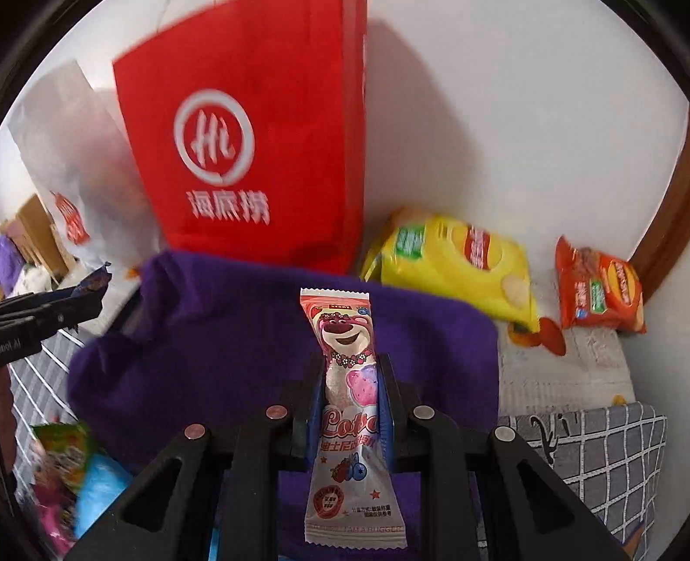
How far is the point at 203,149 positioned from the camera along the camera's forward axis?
0.185 meters

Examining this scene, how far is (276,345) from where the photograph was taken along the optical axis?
21.7cm

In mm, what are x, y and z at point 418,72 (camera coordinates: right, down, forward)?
(69, -203, 195)

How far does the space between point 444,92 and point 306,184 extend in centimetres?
17.1

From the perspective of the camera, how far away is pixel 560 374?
19.2 centimetres

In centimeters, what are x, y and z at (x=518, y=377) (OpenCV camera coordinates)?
(15.6, 8.6, 19.3)

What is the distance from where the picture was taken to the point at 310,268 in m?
0.248

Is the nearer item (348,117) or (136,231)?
(348,117)

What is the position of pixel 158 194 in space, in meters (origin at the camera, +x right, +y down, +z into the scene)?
(-0.201, -0.096, 0.228)

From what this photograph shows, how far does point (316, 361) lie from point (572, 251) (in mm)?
343

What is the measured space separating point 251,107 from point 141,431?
0.267m

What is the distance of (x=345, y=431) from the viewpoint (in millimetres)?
86

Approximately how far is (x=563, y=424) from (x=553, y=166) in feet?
0.894

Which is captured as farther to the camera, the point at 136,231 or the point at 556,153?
the point at 136,231

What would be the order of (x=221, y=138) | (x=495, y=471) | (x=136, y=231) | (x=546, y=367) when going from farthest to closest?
(x=136, y=231), (x=546, y=367), (x=221, y=138), (x=495, y=471)

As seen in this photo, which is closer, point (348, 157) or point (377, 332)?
point (348, 157)

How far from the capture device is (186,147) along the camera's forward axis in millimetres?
184

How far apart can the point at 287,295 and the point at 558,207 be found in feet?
1.117

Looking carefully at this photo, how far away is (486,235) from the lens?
0.870 ft

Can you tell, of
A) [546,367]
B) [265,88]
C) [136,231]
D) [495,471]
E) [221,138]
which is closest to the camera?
[495,471]

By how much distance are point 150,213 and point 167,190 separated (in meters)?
0.079

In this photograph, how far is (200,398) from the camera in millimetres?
179

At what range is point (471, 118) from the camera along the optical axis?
216mm
